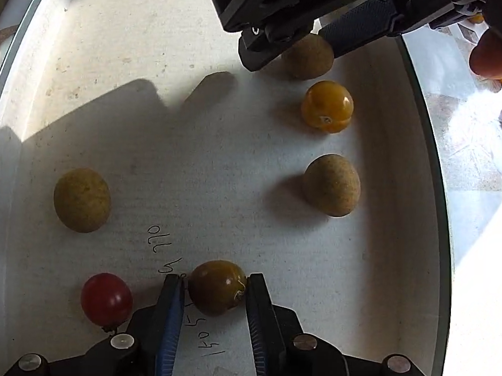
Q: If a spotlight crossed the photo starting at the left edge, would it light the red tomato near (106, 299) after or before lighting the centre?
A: before
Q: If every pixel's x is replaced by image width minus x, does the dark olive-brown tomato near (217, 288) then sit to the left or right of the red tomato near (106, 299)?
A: left
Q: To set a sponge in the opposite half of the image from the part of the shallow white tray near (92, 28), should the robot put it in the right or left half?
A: right
